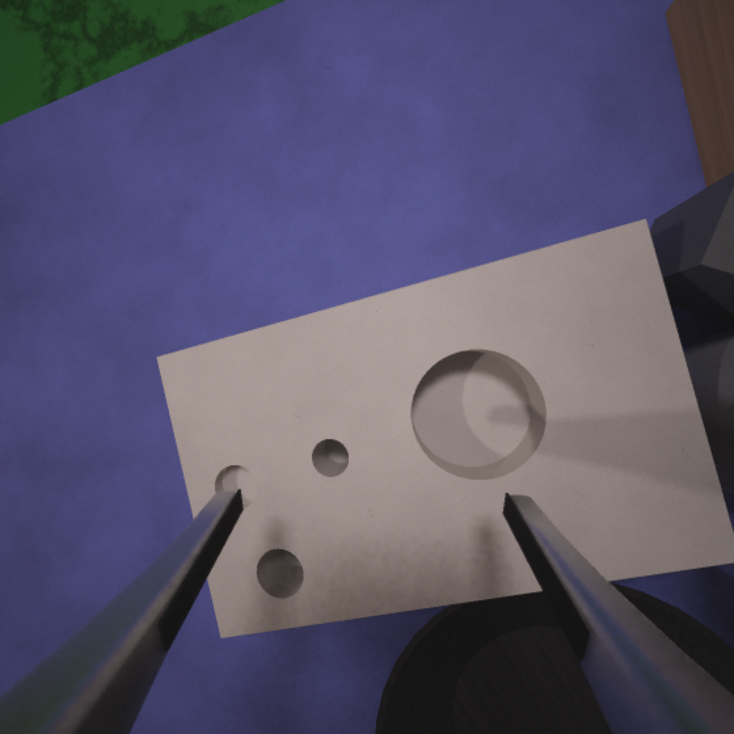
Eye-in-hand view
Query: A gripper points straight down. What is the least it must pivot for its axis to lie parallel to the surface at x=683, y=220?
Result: 0 deg
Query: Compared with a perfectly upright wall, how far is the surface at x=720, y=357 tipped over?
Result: 1 deg
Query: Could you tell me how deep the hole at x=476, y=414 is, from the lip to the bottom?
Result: 16 mm
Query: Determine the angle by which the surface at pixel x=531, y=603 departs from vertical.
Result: 57 deg
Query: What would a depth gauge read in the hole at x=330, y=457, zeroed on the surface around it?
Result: 19 mm
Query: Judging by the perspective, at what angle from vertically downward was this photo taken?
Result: 8 deg
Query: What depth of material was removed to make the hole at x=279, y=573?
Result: 22 mm
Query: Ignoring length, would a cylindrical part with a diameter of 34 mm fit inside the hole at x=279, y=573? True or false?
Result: false
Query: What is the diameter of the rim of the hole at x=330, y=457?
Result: 15 mm
